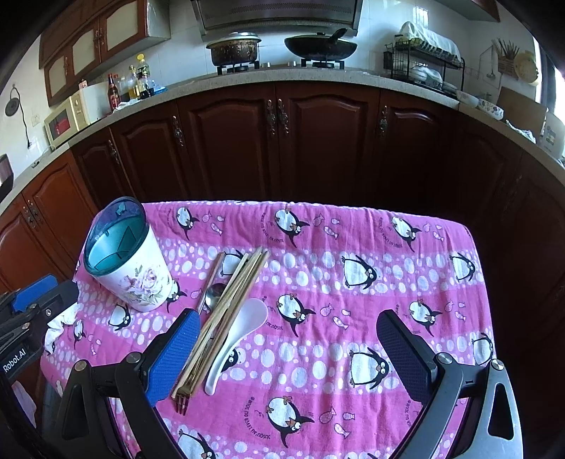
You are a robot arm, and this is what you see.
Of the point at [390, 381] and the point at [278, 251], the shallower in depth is the point at [390, 381].
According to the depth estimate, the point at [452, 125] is 63.7 cm from the camera.
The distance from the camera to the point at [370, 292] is 29.5 cm.
